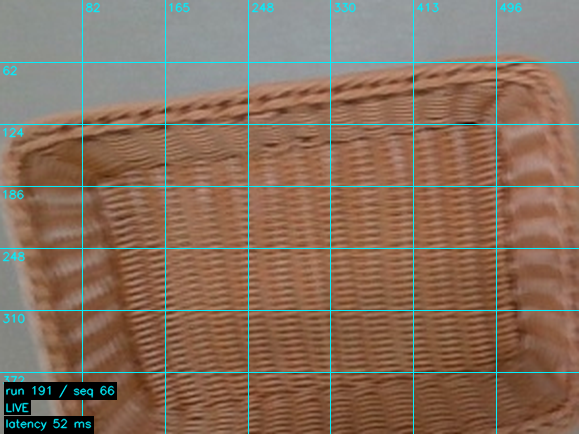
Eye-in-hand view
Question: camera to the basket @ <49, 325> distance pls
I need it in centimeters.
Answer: Approximately 48.4 centimetres

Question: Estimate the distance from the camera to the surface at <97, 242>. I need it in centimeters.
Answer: Approximately 52.8 centimetres

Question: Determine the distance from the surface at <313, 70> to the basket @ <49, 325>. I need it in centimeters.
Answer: Approximately 23.4 centimetres

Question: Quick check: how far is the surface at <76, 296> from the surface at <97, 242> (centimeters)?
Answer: Approximately 4.1 centimetres

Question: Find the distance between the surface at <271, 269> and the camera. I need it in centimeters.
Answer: Approximately 52.3 centimetres

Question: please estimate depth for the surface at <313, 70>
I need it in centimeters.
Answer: Approximately 50.9 centimetres

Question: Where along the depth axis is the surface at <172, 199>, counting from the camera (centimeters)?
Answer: Approximately 52.5 centimetres

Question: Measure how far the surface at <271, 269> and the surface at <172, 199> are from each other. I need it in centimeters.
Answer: Approximately 8.0 centimetres

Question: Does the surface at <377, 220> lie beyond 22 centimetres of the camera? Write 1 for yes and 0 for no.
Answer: 1

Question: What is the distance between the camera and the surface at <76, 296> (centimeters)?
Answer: Approximately 50.6 centimetres

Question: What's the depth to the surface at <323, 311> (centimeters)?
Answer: Approximately 52.3 centimetres

